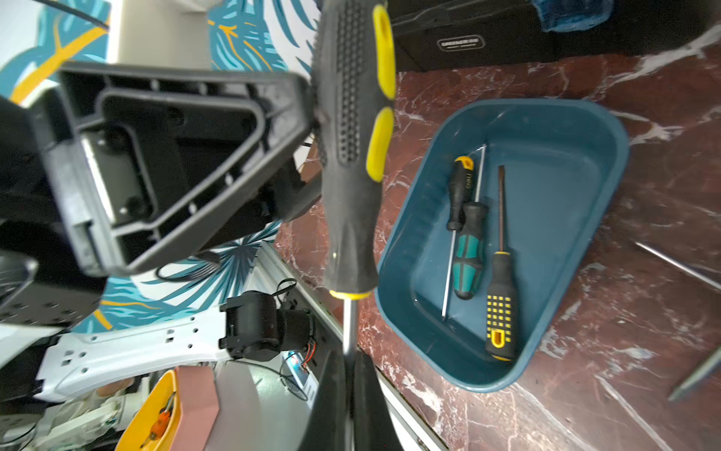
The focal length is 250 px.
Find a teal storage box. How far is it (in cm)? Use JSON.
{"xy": [559, 143], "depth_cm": 24.9}
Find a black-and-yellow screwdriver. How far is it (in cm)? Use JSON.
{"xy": [501, 321], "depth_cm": 23.5}
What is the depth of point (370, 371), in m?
0.079
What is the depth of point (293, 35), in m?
0.593
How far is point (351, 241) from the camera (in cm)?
7.7
